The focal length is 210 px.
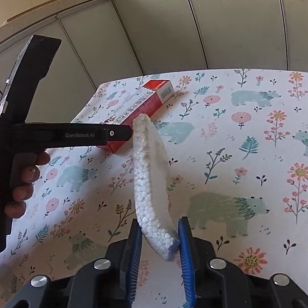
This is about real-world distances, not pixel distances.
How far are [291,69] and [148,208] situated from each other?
1.00 m

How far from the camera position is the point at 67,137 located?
16.6 centimetres

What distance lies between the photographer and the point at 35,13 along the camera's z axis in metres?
0.54

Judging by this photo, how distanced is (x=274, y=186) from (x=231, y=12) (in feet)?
2.87

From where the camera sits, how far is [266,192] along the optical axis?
15.5cm

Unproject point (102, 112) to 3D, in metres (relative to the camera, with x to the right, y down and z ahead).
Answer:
(-0.091, -0.072, 0.358)

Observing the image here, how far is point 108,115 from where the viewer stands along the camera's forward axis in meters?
0.34

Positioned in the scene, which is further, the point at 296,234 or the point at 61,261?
the point at 61,261

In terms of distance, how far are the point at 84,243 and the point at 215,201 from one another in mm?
125

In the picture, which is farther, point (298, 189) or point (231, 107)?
point (231, 107)

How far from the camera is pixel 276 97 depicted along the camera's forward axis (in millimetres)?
233

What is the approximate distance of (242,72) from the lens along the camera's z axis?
279 millimetres

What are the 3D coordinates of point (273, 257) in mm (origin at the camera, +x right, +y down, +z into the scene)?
(83, 71, 117)

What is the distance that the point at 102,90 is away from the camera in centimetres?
41.7

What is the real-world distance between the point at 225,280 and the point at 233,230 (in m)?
0.09

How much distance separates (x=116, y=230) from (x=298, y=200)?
161 millimetres

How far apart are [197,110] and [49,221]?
0.23 m

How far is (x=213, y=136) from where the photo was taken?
0.22 m

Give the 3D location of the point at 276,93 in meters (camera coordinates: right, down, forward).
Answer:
(0.160, -0.083, 0.237)

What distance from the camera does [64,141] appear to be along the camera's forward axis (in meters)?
0.17

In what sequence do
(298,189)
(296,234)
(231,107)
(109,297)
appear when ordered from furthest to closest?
(231,107) > (298,189) > (296,234) > (109,297)

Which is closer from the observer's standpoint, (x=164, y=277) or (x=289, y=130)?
(x=164, y=277)

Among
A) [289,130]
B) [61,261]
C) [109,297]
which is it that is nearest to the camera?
[109,297]
